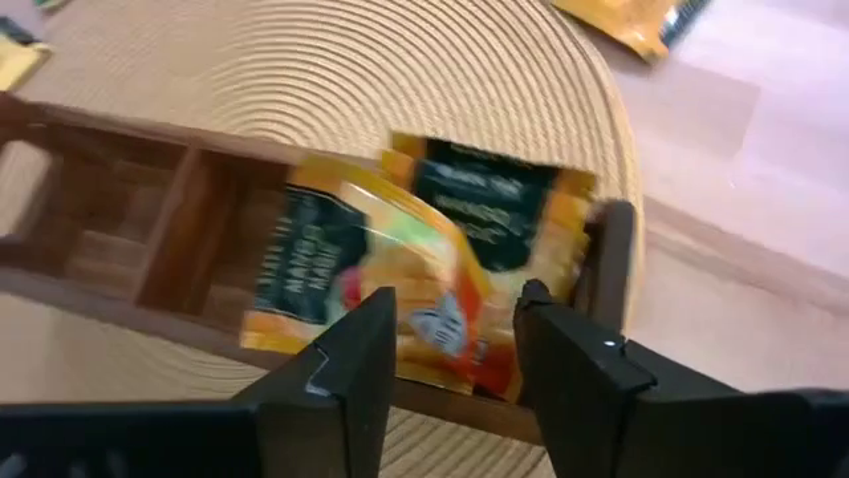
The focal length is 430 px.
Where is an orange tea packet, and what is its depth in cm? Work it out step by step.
Position in the image: (364, 239)
Edges: (268, 248), (486, 294)
Apparent size = √((486 - 268)² + (294 - 248)²) = 223 px
Physical size ≈ 6.6 cm
Depth = focal length × physical size / apparent size = 430 × 6.6 / 223 = 12.7 cm
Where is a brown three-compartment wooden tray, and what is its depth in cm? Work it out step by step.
Position in the image: (187, 231)
Edges: (125, 327), (161, 124)
Apparent size = √((161 - 125)² + (327 - 124)²) = 206 px
Physical size ≈ 8.0 cm
Depth = focal length × physical size / apparent size = 430 × 8.0 / 206 = 16.7 cm
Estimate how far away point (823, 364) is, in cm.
17.0
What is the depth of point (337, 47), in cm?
24.0
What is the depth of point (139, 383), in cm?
20.4
